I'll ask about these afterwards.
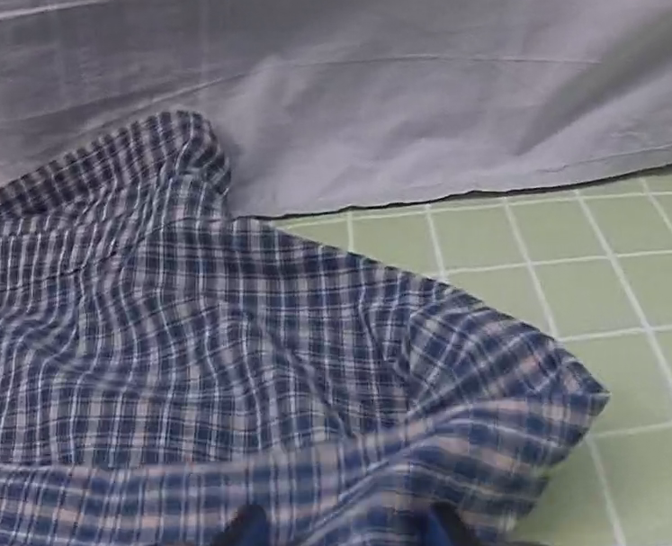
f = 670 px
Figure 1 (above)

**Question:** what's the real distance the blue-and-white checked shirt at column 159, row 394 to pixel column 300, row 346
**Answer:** 5.3 centimeters

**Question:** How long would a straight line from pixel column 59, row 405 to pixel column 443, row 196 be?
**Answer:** 20.5 centimeters

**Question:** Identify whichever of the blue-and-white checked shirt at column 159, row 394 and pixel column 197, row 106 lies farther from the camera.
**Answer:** pixel column 197, row 106

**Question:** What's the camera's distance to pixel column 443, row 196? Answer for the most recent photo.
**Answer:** 33.1 centimeters

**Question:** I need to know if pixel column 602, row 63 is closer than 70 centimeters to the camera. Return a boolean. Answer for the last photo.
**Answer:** true

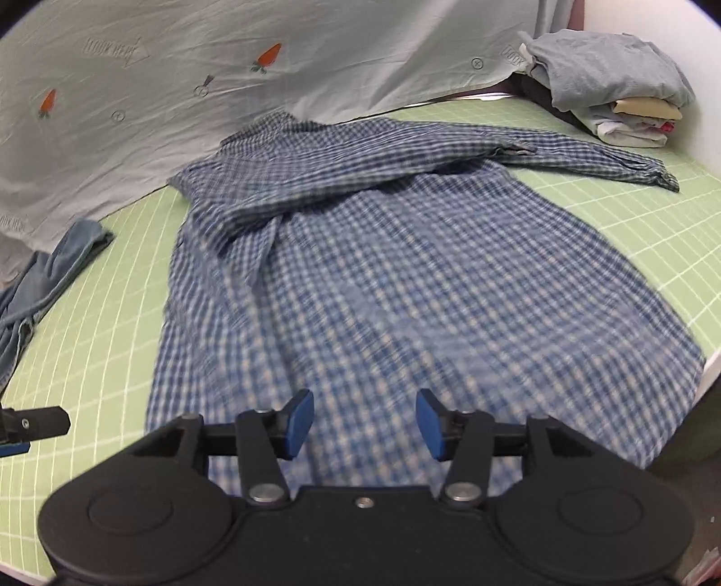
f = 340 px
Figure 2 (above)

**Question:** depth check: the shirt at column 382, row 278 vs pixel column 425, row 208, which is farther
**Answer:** pixel column 425, row 208

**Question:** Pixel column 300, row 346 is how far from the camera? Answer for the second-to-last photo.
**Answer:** 23.8 centimeters

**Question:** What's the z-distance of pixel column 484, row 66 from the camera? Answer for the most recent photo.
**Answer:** 58.0 centimeters

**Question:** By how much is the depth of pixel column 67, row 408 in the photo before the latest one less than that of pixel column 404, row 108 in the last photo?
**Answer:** 39.2 centimeters

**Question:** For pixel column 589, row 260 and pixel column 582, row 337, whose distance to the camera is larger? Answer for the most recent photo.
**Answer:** pixel column 589, row 260

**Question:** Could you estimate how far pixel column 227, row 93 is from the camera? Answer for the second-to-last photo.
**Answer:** 34.2 centimeters

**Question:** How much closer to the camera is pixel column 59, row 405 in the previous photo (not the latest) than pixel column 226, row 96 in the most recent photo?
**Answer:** 27.8 centimeters

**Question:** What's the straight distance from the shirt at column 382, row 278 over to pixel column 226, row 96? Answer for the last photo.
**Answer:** 53.1 centimeters

